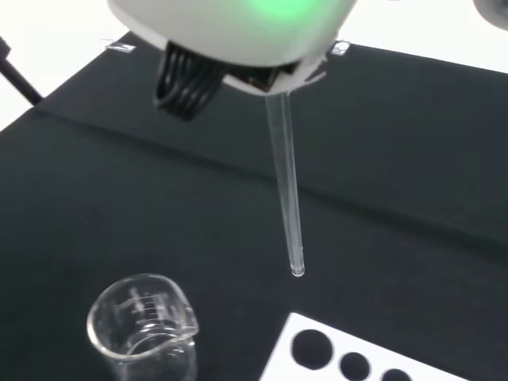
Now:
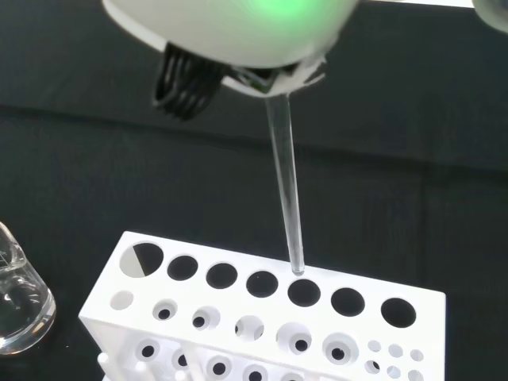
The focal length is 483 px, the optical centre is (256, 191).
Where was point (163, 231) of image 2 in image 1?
[304, 300]
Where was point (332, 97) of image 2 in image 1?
[480, 177]
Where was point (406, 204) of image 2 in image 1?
out of view
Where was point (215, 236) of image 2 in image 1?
[358, 317]
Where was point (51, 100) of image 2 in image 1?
[192, 141]
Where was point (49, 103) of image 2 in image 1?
[190, 144]
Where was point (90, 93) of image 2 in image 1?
[229, 138]
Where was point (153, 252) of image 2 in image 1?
[317, 338]
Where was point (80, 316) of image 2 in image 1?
out of view
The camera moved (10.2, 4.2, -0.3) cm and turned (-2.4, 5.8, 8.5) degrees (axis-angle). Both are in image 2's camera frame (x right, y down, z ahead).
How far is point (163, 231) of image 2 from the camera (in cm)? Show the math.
Match in image 1: (304, 300)
Lens distortion: small
Corrected for the turn = (304, 300) rotated by (2.4, -5.8, -8.5) degrees = (269, 274)
Shift in x = 269 - 163 = 106 px
Pixels from centre = 269 - 256 = 13 px
Depth = (focal length * move right - pixels from centre * move ahead) / shift = (483 * 10.2 - 13 * (-0.3)) / 106 = (4926.6 - (-3.9)) / 106 = 4930.5 / 106 = 46.5 cm
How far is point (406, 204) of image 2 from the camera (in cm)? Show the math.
Match in image 1: out of view, so can't triangulate
Depth by eye ≈ 48.0 cm
